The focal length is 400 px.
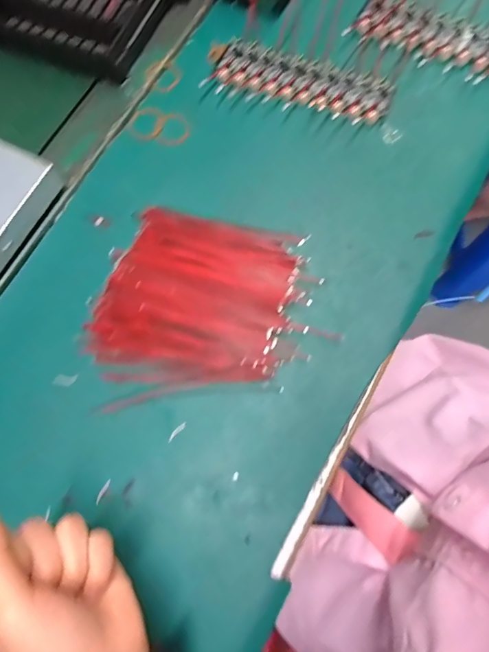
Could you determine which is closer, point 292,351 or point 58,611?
point 58,611

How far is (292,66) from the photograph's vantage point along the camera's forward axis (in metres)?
0.37

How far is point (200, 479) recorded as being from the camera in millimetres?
286

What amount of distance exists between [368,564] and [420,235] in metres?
0.28

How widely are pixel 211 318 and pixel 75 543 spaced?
6.53 inches

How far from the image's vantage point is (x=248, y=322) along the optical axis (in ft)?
0.99

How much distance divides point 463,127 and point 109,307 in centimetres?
33.7

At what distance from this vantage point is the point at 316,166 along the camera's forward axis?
0.35m

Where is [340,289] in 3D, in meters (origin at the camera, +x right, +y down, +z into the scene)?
(0.075, -0.029, 0.311)

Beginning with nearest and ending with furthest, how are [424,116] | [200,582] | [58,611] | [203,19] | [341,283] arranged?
[58,611] < [200,582] < [341,283] < [424,116] < [203,19]

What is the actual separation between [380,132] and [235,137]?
0.13 metres

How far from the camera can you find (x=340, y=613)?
359 mm

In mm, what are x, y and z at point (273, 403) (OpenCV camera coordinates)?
(21, 57, 292)

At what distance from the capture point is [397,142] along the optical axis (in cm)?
35.0

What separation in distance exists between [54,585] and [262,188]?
1.029 ft

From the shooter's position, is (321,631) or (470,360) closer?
(321,631)

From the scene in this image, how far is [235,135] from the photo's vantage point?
14.02 inches

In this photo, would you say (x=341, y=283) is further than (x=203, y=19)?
No

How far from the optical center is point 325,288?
311 mm

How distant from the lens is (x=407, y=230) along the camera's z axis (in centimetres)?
32.7

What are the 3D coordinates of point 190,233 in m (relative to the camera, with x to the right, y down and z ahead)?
(-0.044, -0.077, 0.329)

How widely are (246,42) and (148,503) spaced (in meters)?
0.41

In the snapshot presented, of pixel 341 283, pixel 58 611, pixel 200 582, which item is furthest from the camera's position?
pixel 341 283
